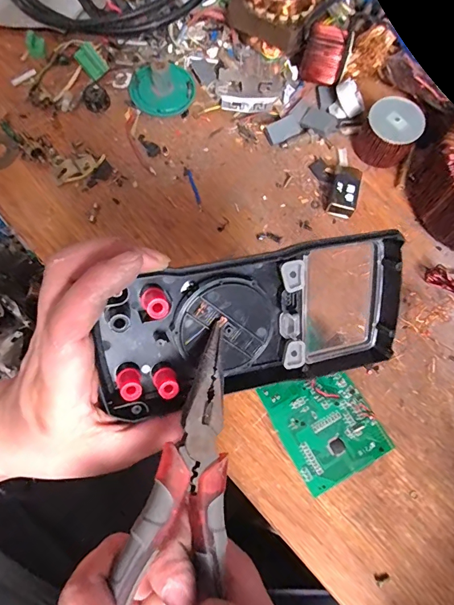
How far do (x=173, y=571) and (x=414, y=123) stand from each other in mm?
396

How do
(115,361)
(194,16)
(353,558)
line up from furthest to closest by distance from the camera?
1. (194,16)
2. (353,558)
3. (115,361)

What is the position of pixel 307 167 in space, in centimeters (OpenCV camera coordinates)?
(8.2, -13.7, 40.7)

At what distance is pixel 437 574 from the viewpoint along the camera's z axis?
0.293 meters

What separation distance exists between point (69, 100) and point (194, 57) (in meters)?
0.146

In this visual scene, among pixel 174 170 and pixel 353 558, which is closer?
pixel 353 558

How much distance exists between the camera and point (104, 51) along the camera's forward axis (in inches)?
17.30

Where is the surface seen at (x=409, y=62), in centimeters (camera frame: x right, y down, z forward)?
(17.9, -23.5, 39.3)

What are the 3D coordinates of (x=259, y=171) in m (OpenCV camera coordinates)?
(0.033, -0.133, 0.406)

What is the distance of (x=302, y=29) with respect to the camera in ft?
1.310

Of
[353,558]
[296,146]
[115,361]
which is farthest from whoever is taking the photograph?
[296,146]

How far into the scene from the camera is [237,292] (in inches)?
8.48

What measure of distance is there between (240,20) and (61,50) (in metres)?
0.197

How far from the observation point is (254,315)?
223 mm

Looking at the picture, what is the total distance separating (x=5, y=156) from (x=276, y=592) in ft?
1.830

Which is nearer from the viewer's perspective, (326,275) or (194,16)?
(326,275)

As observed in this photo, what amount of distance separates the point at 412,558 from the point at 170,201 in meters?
0.361

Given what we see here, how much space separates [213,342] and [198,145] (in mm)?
278

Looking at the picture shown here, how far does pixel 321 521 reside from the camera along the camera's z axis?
0.304m

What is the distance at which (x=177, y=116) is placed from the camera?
1.391ft

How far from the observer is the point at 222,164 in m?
0.407

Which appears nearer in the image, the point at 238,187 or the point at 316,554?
the point at 316,554

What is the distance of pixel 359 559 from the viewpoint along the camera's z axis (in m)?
0.296
